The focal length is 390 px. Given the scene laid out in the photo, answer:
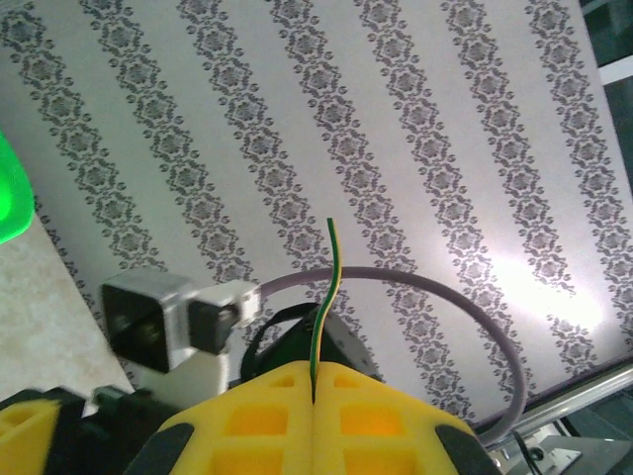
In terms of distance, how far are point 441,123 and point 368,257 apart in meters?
0.27

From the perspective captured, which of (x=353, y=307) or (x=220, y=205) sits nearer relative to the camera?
(x=220, y=205)

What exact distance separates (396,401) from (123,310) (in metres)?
0.15

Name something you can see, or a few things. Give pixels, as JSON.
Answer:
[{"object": "yellow-green cable", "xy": [328, 299]}]

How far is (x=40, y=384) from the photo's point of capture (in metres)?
0.43

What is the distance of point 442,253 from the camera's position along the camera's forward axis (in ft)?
2.32

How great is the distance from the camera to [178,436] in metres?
0.06

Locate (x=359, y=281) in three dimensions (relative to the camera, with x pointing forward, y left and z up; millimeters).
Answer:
(700, -89, -73)

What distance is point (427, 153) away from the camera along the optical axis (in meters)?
0.68

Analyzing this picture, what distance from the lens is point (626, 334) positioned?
0.77m

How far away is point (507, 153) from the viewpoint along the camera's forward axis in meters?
0.69

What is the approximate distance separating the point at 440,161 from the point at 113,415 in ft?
2.07

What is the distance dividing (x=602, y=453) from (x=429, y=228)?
0.46m

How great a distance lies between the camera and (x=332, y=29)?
2.083ft

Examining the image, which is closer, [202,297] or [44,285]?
[202,297]

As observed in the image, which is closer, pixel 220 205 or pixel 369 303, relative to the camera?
pixel 220 205

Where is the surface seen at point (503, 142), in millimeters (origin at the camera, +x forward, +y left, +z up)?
(684, -344, 175)

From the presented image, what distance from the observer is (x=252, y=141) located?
64.9 centimetres
